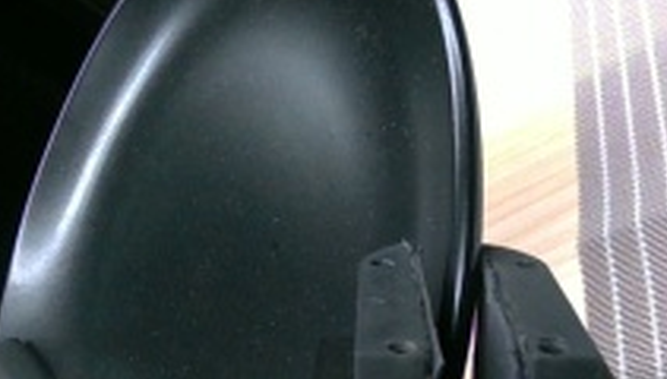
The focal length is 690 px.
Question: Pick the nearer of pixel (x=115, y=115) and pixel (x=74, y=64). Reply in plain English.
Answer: Looks like pixel (x=115, y=115).

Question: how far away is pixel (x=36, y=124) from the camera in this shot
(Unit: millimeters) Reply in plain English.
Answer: Somewhere near 1495 mm.

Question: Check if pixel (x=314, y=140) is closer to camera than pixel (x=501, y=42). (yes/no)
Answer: Yes

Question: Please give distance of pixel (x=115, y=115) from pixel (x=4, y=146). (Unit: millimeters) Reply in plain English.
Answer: I get 1331 mm.

